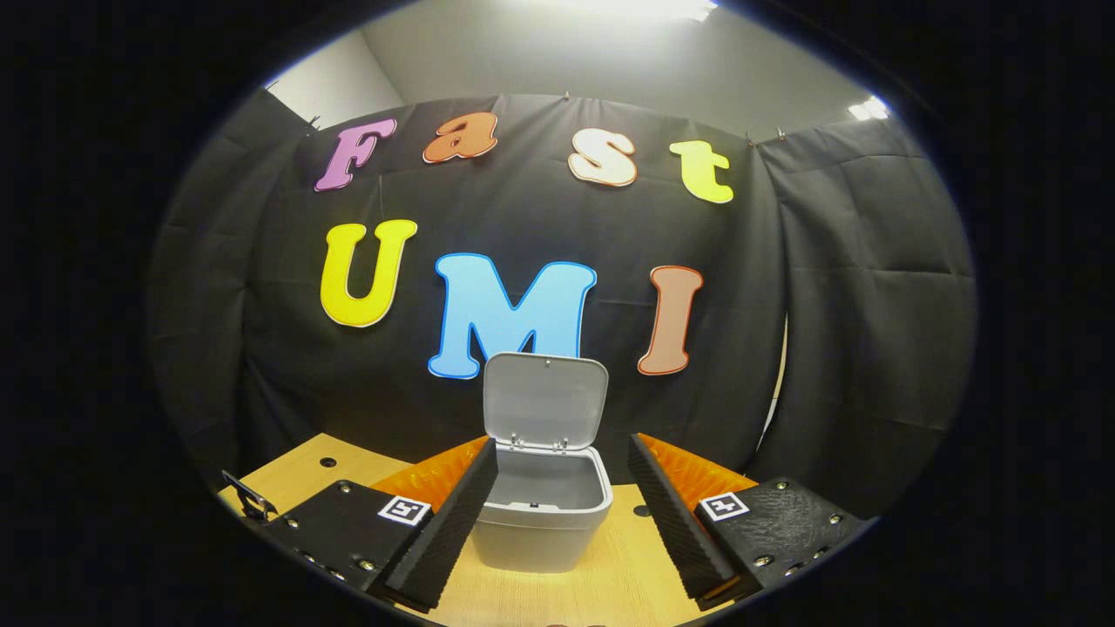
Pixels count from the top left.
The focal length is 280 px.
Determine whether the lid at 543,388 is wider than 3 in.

yes

